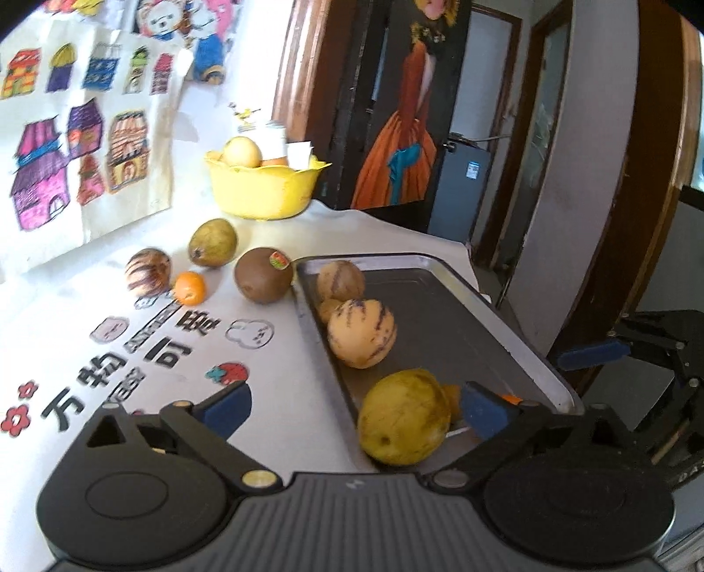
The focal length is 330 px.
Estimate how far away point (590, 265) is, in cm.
80.6
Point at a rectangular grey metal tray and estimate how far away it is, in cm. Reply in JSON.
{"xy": [451, 334], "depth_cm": 30.6}
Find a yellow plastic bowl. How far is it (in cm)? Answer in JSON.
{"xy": [275, 191], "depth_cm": 45.8}
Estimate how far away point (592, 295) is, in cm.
77.0
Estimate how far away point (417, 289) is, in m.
0.373
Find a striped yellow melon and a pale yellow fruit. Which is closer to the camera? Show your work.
Striped yellow melon: pixel (363, 326), depth ~ 23.0 cm
Pale yellow fruit: pixel (404, 414), depth ~ 15.7 cm
Compare the depths: 15.7 < 23.0
Closer to the camera: pale yellow fruit
